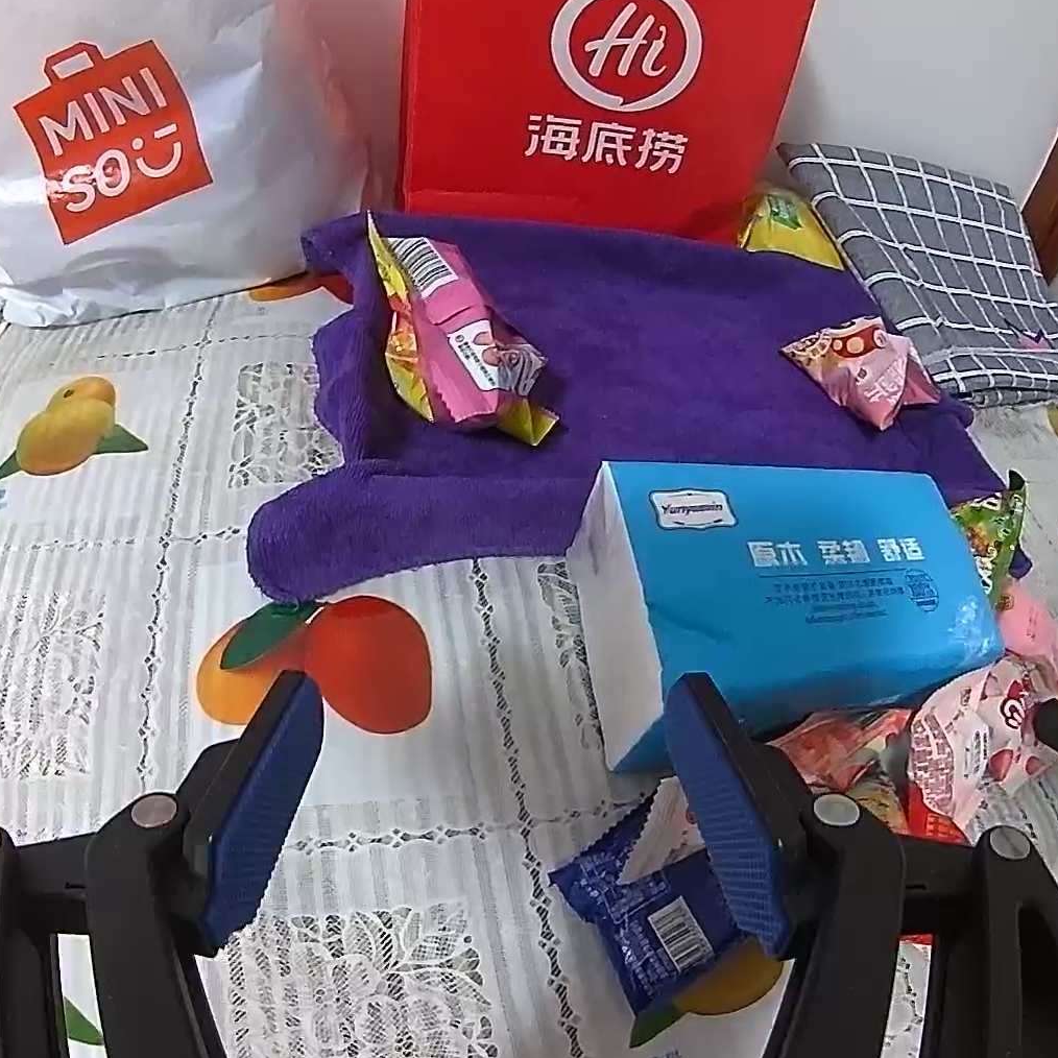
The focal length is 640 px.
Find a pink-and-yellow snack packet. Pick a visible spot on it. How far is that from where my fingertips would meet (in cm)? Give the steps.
Where the fingertips would meet: pixel (491, 685), depth ≈ 13.1 cm
Pink-and-yellow snack packet: pixel (462, 346), depth ≈ 22.2 cm
Ahead = object depth − fingertip depth = 22.2 − 13.1 = 9.1 cm
Right of the fingertips ≈ -1.0 cm
Down from the fingertips ≈ -9.6 cm
Total distance = √(ahead² + right² + down²) = √(9.1² + (-1.0)² + (-9.6)²) = 13.3 cm
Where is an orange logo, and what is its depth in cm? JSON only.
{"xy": [87, 97], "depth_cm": 20.8}
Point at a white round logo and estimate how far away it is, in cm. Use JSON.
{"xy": [598, 34], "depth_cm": 26.3}
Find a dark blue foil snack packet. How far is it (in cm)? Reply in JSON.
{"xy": [642, 927], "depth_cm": 15.5}
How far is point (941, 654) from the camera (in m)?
0.176
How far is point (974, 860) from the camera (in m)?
0.060
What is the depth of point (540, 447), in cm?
27.9
